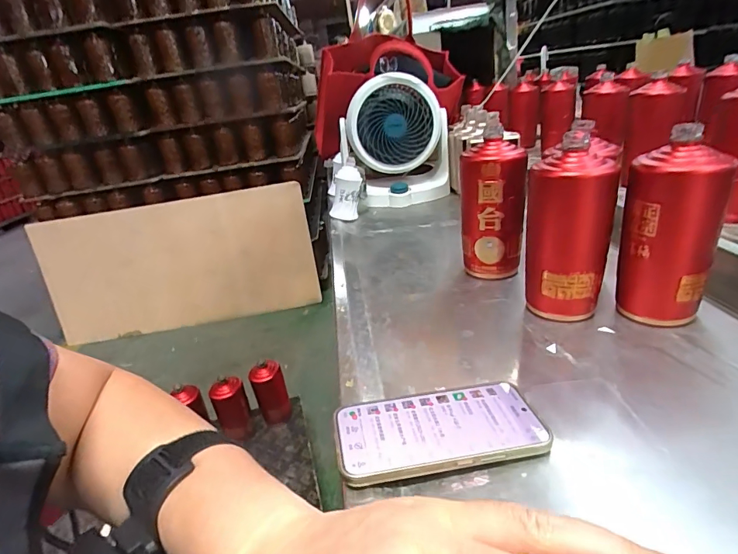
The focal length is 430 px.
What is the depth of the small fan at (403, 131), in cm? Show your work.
Opposite edges: (397, 72), (397, 207)
Real size across the view: about 29.6 cm
Size in the image = 207 - 72 = 135 px
Depth = focal length * real size / size in the image = 430 * 29.6 / 135 = 94.3 cm
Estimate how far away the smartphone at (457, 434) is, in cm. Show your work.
Opposite edges: (338, 463), (545, 426)
Real size across the view: about 16.2 cm
Size in the image = sqrt((545 - 338)^2 + (463 - 426)^2) = 210 px
Depth = focal length * real size / size in the image = 430 * 16.2 / 210 = 33.2 cm
